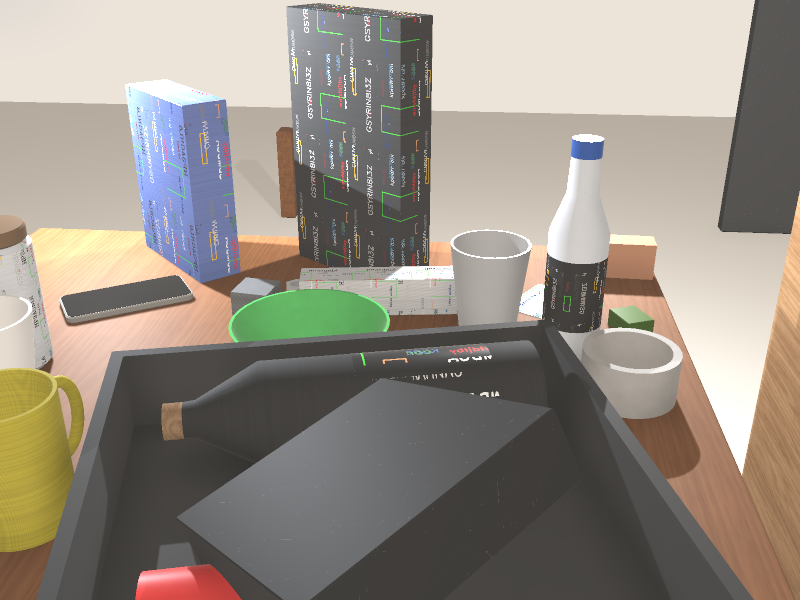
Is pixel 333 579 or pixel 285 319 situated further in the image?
pixel 285 319

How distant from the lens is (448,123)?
16.399 ft

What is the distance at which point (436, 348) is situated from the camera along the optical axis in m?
0.725

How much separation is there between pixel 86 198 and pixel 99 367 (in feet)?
10.107

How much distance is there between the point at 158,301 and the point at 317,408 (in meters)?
0.407

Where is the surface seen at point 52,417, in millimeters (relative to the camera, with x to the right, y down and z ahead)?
(-251, 85, 617)

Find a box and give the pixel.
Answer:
(385, 497)

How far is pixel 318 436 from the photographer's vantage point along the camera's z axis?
22.06 inches

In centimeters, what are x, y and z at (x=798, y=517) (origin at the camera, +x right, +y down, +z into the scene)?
(50.9, 27.8, 109.2)

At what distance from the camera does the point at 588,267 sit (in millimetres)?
830

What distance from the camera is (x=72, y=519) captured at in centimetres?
54.6

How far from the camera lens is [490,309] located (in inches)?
35.20

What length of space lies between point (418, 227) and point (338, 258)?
12.9 cm

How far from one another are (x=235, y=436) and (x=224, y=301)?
0.371 m

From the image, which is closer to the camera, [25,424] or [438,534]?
[438,534]

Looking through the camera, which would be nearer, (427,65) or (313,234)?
(427,65)

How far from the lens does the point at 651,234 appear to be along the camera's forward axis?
3315mm

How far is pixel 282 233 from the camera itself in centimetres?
332.8
